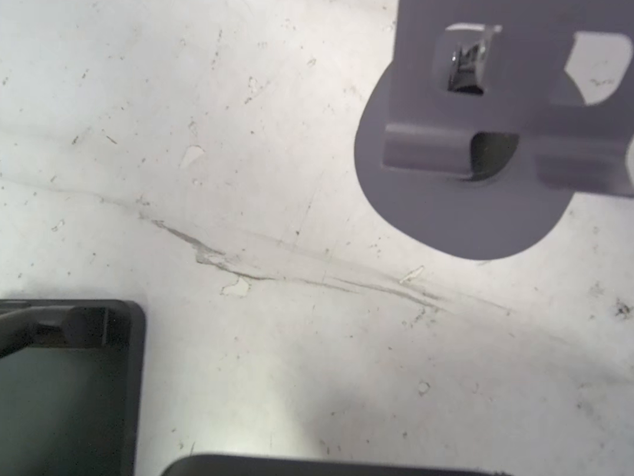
does the point at (151, 240) exceed 40 cm in distance from the camera
Reply YES or NO.
NO.
The point at (573, 278) or the point at (532, 143), farther from camera?
point at (573, 278)
what depth is the point at (574, 446) at
Measure in centimetres. Digits only.
12.1
Let me know whether the point at (465, 246) is farther from the camera than 6 cm. Reply YES or NO.
YES.
